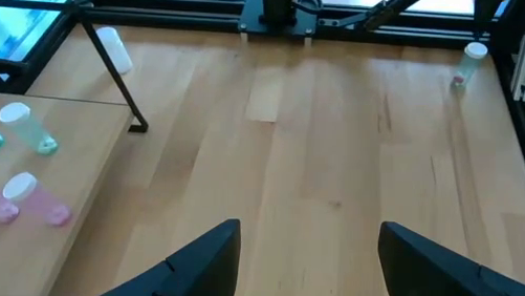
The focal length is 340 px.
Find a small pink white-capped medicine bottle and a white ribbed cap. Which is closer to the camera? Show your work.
Small pink white-capped medicine bottle: pixel (24, 192), depth ≈ 29.0 cm
White ribbed cap: pixel (16, 112), depth ≈ 34.2 cm
Comparison: 29.0 < 34.2
Closer: small pink white-capped medicine bottle
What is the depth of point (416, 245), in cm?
8.4
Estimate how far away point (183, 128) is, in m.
0.469
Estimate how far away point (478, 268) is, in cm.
7.2
